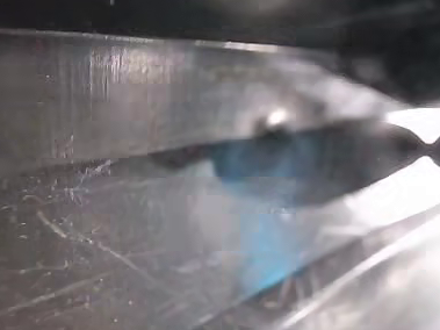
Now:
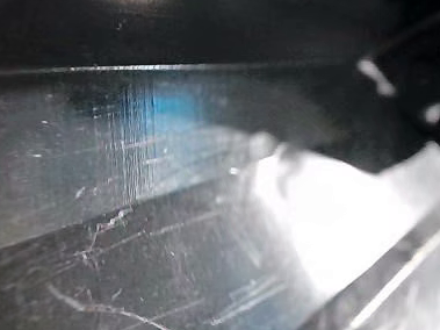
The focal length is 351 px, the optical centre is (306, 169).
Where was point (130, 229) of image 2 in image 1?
moved
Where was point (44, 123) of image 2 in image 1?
moved
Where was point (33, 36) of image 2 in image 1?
moved
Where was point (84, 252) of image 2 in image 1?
moved
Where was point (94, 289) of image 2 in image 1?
moved
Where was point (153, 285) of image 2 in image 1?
moved
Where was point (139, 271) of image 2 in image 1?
moved
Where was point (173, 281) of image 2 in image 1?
moved
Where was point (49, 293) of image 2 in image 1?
moved
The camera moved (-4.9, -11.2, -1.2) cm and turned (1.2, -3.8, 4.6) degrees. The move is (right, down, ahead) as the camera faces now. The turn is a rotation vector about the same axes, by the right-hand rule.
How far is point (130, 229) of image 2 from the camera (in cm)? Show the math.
Same point in image 1: it moved, so can't triangulate
Depth ≈ 7.8 cm
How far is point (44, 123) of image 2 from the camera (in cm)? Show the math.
Same point in image 1: it moved, so can't triangulate
Depth ≈ 7.8 cm
